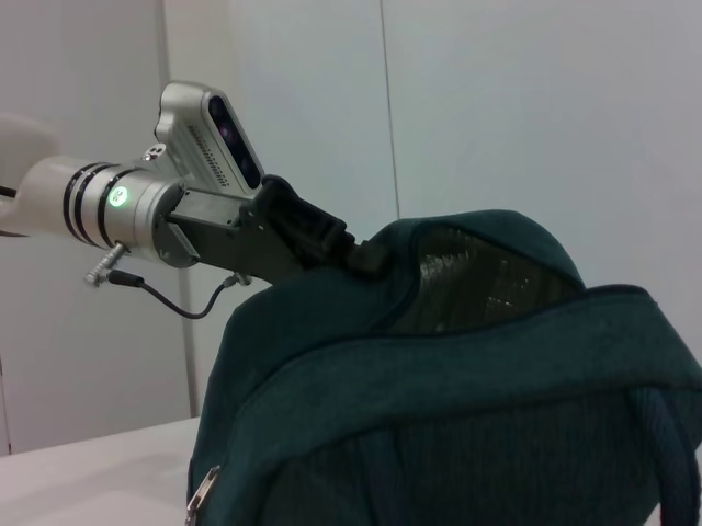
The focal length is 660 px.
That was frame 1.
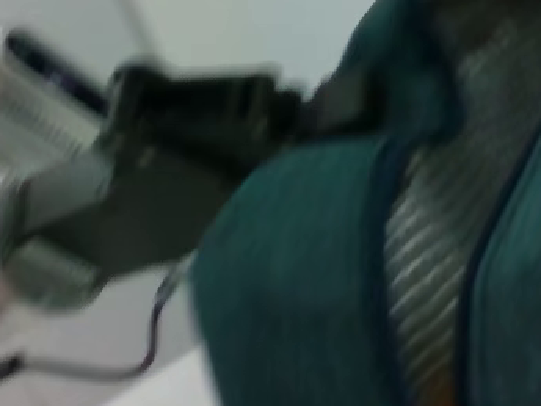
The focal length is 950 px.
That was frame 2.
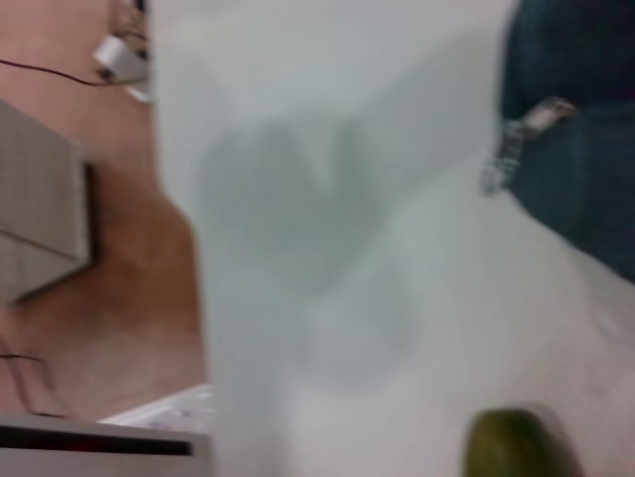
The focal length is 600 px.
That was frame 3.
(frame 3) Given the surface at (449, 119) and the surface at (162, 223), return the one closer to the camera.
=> The surface at (449, 119).
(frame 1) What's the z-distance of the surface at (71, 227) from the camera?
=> 428 mm.
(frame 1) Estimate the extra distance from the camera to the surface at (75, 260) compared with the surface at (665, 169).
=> 831 mm.
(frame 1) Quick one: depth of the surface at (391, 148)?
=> 669 mm.
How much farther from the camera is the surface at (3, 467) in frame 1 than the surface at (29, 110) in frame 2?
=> 259 mm.
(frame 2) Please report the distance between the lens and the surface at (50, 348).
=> 1323 mm.
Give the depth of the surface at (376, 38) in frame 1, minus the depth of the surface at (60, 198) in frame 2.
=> 346 mm.
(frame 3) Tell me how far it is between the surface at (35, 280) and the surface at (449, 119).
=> 1312 mm.
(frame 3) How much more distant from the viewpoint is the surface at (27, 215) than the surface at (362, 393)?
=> 947 mm.
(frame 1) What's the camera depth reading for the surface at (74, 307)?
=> 1273 mm.
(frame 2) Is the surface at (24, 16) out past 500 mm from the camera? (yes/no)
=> Yes.
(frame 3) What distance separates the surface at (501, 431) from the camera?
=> 251 mm.
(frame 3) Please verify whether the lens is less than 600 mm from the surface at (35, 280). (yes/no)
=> No.
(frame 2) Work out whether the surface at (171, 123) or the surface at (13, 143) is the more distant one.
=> The surface at (13, 143).
